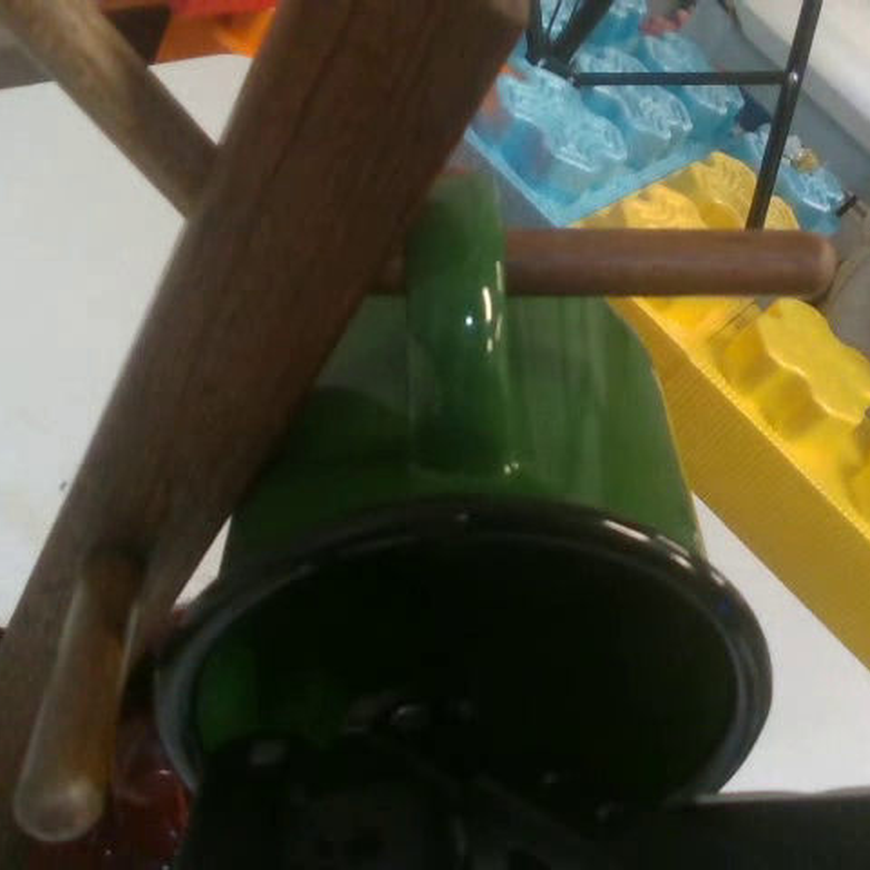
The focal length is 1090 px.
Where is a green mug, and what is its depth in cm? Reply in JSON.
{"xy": [468, 535], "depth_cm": 13.6}
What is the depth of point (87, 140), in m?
0.524
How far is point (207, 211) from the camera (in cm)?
13.5
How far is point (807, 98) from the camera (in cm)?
124.5
